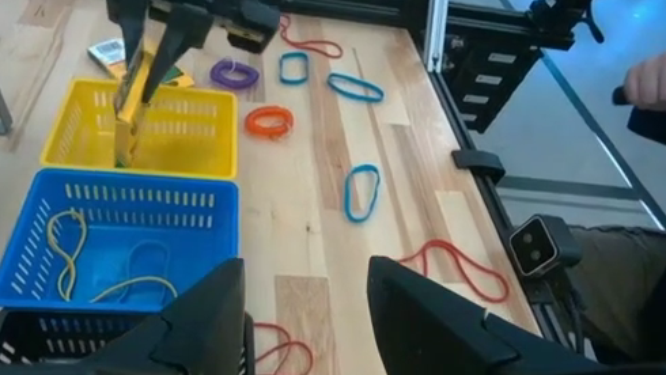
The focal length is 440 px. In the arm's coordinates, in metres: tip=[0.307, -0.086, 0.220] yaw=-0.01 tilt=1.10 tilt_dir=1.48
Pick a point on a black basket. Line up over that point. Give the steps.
Black basket: pixel (34, 337)
Spot straight below the gripper: below the image
Gap right in the image: about -0.139 m
Gap up in the image: about 0.067 m
Image right, in the arm's axes = (cos(yaw), sin(yaw)) = (cos(-0.01), sin(-0.01)) = (1.000, -0.010)
Image up, in the arm's axes = (-sin(yaw), cos(yaw)) = (0.010, 1.000)
Move = gap right * image right + gap up * image up = -0.139 * (1.000, -0.010) + 0.067 * (0.010, 1.000) = (-0.138, 0.068) m
Target = tip + move = (0.307, -0.086) + (-0.138, 0.068) = (0.169, -0.018) m
Distance to move = sqrt((-0.138)^2 + 0.068^2) = 0.154 m
Lined up before the move (within 0.02 m)? 0.154 >= 0.02, so no
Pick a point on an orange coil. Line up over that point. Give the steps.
Orange coil: pixel (273, 113)
Spot straight below the gripper: below the image
Gap right in the image: about 0.021 m
Gap up in the image: about 0.352 m
Image right, in the arm's axes = (cos(yaw), sin(yaw)) = (cos(-0.01), sin(-0.01)) = (1.000, -0.010)
Image up, in the arm's axes = (-sin(yaw), cos(yaw)) = (0.010, 1.000)
Move = gap right * image right + gap up * image up = 0.021 * (1.000, -0.010) + 0.352 * (0.010, 1.000) = (0.025, 0.352) m
Target = tip + move = (0.307, -0.086) + (0.025, 0.352) = (0.332, 0.266) m
Distance to move = sqrt(0.025^2 + 0.352^2) = 0.353 m
Lined up before the move (within 0.02 m)? 0.353 >= 0.02, so no
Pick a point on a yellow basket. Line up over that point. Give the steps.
Yellow basket: pixel (189, 148)
Spot straight below the gripper: below the image
Gap right in the image: about -0.065 m
Gap up in the image: about 0.280 m
Image right, in the arm's axes = (cos(yaw), sin(yaw)) = (cos(-0.01), sin(-0.01)) = (1.000, -0.010)
Image up, in the arm's axes = (-sin(yaw), cos(yaw)) = (0.010, 1.000)
Move = gap right * image right + gap up * image up = -0.065 * (1.000, -0.010) + 0.280 * (0.010, 1.000) = (-0.062, 0.281) m
Target = tip + move = (0.307, -0.086) + (-0.062, 0.281) = (0.245, 0.195) m
Distance to move = sqrt((-0.062)^2 + 0.281^2) = 0.288 m
Lined up before the move (within 0.02 m)? 0.288 >= 0.02, so no
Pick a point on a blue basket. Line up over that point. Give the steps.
Blue basket: pixel (162, 220)
Spot straight below the gripper: below the image
Gap right in the image: about -0.076 m
Gap up in the image: about 0.182 m
Image right, in the arm's axes = (cos(yaw), sin(yaw)) = (cos(-0.01), sin(-0.01)) = (1.000, -0.010)
Image up, in the arm's axes = (-sin(yaw), cos(yaw)) = (0.010, 1.000)
Move = gap right * image right + gap up * image up = -0.076 * (1.000, -0.010) + 0.182 * (0.010, 1.000) = (-0.074, 0.183) m
Target = tip + move = (0.307, -0.086) + (-0.074, 0.183) = (0.233, 0.097) m
Distance to move = sqrt((-0.074)^2 + 0.183^2) = 0.197 m
Lined up before the move (within 0.02 m)? 0.197 >= 0.02, so no
